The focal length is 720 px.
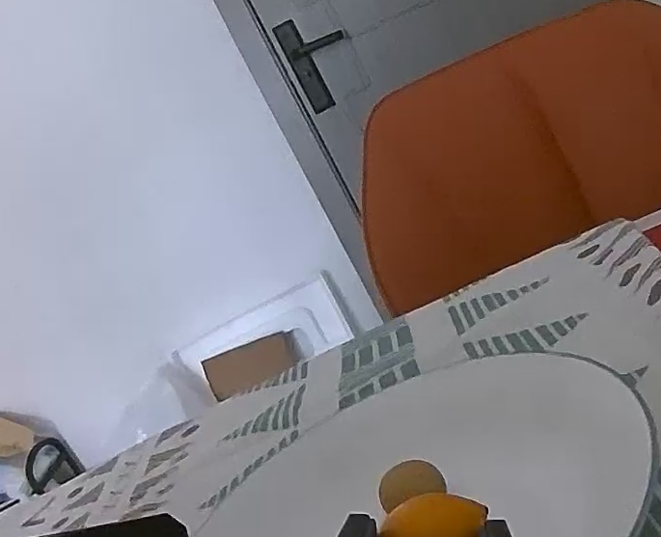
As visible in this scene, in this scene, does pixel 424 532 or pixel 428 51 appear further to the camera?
pixel 428 51

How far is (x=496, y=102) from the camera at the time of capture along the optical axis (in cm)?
77.1

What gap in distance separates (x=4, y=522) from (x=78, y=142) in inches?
51.54

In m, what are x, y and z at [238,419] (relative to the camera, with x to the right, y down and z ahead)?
(-0.069, 0.110, 0.521)

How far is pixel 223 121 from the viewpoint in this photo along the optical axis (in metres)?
1.716

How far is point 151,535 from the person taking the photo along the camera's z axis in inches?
6.52

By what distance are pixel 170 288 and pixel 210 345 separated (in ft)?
0.594

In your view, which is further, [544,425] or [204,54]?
[204,54]

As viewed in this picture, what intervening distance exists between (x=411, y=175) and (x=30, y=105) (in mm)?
1361

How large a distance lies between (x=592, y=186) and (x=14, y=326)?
166.1 cm

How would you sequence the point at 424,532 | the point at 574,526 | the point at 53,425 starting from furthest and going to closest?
the point at 53,425 → the point at 574,526 → the point at 424,532

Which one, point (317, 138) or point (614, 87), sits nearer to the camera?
point (614, 87)

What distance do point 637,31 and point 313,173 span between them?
42.25 inches

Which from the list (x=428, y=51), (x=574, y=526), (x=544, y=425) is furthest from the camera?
(x=428, y=51)

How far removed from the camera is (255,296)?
5.969ft

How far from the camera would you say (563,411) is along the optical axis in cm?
26.6

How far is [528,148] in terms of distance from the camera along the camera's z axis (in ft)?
2.497

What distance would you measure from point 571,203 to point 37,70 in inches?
58.09

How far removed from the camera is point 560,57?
0.763 metres

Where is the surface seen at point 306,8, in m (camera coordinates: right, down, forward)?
(-0.070, -0.616, 1.631)

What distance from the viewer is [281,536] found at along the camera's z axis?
30.8 cm

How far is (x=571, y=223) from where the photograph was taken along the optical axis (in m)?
0.746

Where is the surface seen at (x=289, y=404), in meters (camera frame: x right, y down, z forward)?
(-0.029, 0.093, 0.492)
